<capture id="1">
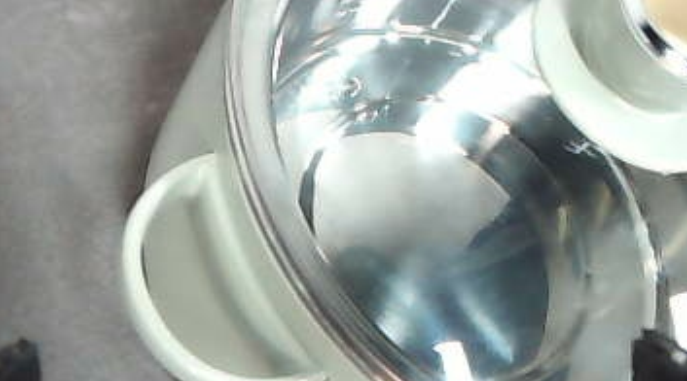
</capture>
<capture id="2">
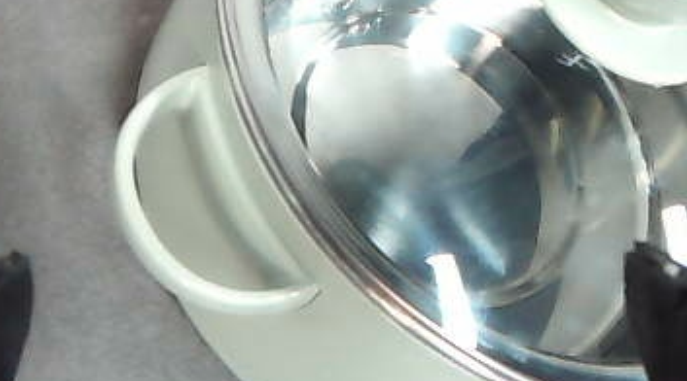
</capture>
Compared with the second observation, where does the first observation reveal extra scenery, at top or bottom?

top

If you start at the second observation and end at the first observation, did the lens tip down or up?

up

